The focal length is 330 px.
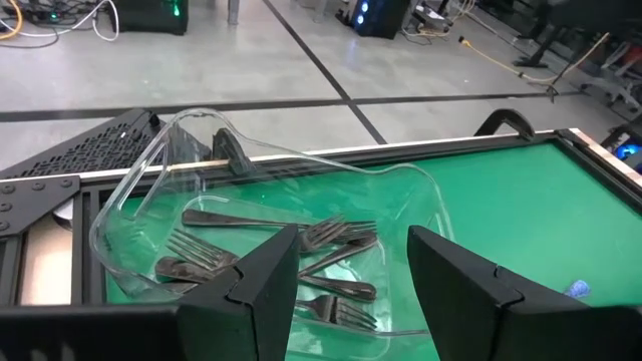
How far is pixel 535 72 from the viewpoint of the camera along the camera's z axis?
12.696 feet

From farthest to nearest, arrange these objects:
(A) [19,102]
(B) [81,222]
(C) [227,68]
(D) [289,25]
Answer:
(D) [289,25] → (C) [227,68] → (A) [19,102] → (B) [81,222]

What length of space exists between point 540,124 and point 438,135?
4.129 ft

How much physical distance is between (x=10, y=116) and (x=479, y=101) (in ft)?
10.398

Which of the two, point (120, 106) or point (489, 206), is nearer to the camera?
point (489, 206)

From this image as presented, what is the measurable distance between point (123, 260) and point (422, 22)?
4304 millimetres

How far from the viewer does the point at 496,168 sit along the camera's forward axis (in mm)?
571

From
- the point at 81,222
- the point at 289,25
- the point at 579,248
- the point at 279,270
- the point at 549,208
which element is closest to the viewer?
the point at 279,270

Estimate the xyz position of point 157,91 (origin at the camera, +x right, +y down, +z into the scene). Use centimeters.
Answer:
(-94.3, -52.1, 182.8)

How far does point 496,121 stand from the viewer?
69.0 centimetres

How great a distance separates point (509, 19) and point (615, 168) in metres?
5.126

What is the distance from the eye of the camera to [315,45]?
9.074 feet

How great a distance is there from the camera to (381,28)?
325.2 cm

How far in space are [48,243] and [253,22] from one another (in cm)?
290.2

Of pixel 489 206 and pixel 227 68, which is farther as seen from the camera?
pixel 227 68

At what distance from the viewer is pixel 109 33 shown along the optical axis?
2141 mm

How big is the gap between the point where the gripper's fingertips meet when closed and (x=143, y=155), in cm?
21.1

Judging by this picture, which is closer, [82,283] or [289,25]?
[82,283]

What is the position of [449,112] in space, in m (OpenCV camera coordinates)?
(0.995, -0.562, 2.566)

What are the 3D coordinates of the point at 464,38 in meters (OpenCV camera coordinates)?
(1.779, -1.837, 4.078)

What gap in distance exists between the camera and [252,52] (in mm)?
2397

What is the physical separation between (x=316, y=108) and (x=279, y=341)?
6.850 feet

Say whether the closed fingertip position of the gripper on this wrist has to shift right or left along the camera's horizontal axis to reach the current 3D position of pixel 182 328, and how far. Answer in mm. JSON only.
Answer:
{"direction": "left", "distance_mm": 26}

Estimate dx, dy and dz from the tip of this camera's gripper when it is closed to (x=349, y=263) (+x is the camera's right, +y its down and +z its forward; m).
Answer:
(0.017, 0.066, 0.239)

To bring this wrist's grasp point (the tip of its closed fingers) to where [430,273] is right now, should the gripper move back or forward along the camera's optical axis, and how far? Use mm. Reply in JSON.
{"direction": "back", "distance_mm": 22}

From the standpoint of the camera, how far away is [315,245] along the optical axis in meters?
0.350

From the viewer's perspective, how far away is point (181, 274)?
0.936ft
